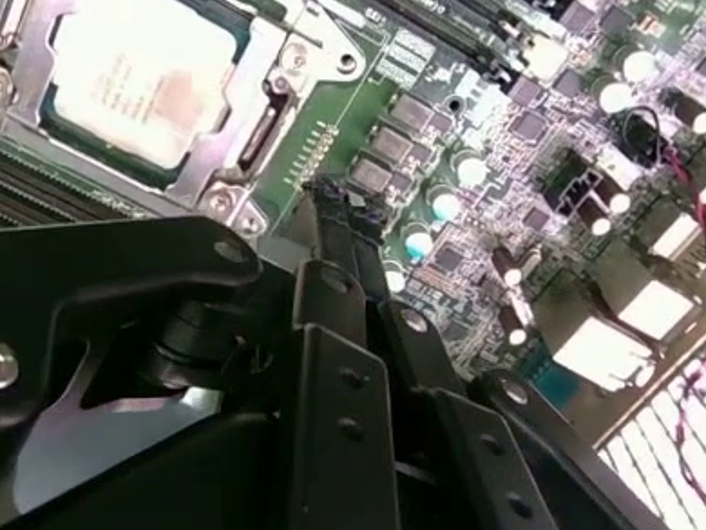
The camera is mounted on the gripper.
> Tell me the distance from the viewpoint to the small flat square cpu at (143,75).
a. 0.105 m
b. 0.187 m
b.
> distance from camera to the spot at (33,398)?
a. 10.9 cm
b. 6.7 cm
b.
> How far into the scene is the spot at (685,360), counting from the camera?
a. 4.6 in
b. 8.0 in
b.
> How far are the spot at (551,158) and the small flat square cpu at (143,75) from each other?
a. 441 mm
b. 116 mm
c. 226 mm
b.
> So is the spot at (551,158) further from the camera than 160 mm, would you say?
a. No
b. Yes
b.
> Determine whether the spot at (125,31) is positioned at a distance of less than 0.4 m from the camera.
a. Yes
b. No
a.
